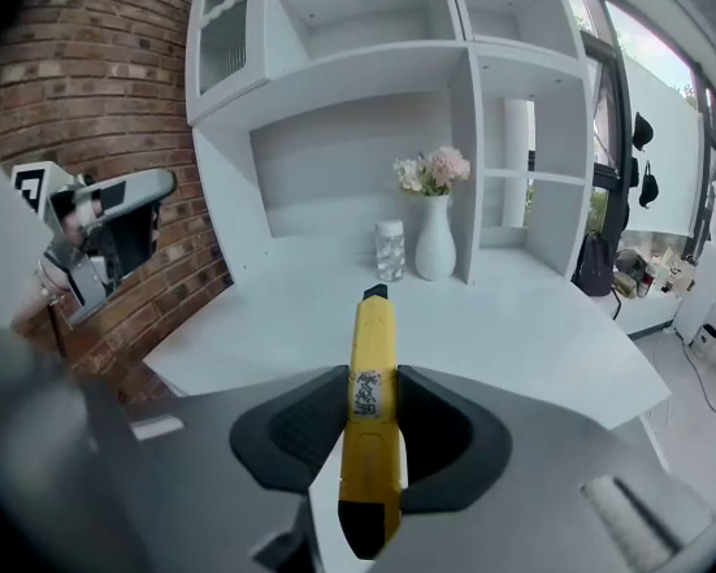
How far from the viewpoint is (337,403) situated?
0.094 metres

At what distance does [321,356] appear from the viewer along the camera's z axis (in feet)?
1.022

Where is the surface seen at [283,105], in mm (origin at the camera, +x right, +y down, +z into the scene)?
(-227, -512, 419)

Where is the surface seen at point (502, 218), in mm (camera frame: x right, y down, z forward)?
(540, -250, 597)

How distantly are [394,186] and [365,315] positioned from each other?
64.7 centimetres

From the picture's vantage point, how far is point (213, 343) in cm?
36.3

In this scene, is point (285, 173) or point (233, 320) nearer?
point (233, 320)

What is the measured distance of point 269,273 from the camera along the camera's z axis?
0.639m

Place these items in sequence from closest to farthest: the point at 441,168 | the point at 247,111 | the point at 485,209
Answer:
the point at 441,168, the point at 247,111, the point at 485,209

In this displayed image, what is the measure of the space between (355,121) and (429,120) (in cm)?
25.3

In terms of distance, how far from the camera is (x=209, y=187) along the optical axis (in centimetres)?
47.0

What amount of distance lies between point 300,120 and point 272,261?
0.550 metres

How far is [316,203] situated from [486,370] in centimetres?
76.3

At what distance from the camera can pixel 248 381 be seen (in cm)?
27.9

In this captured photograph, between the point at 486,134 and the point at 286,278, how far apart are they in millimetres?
812

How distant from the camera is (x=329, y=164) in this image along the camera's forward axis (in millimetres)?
646

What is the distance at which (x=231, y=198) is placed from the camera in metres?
0.556

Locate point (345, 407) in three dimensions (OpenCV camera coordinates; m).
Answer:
(-0.008, 0.067, 0.101)

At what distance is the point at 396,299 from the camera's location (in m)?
0.420

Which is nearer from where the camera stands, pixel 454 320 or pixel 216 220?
pixel 454 320

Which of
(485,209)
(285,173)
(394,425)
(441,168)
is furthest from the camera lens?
(285,173)

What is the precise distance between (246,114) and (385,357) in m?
0.713

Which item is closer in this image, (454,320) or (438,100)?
(454,320)
